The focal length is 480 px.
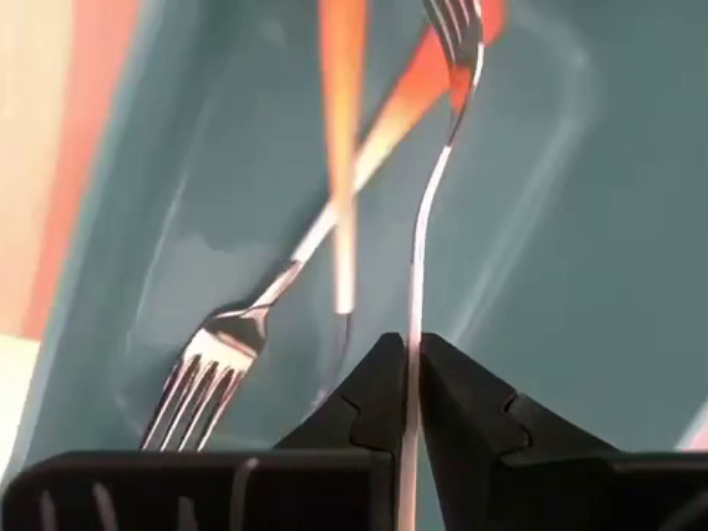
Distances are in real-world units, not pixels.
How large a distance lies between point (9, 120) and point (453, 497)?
134 mm

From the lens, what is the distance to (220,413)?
16.7 centimetres

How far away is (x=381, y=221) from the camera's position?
157 mm

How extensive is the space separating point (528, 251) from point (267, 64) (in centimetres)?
10.7

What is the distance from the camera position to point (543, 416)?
0.218 ft

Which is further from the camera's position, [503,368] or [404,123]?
[503,368]

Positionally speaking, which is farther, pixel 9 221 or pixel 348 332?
pixel 348 332

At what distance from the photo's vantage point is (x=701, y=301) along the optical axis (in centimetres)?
12.5

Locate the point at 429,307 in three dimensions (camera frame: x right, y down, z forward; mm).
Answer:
(28, 15, 174)

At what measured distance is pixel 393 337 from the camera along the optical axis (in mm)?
104

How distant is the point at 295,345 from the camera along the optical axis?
0.542ft

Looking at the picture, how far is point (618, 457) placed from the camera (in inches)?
1.50

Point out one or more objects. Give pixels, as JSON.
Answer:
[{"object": "orange-handled fork", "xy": [418, 280]}]

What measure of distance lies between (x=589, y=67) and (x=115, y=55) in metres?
0.144

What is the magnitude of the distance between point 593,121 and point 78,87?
15.5 centimetres

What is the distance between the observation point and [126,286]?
144 millimetres

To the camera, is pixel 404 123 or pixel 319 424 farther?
pixel 404 123

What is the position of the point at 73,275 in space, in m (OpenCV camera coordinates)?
(-0.079, 0.003, 0.138)
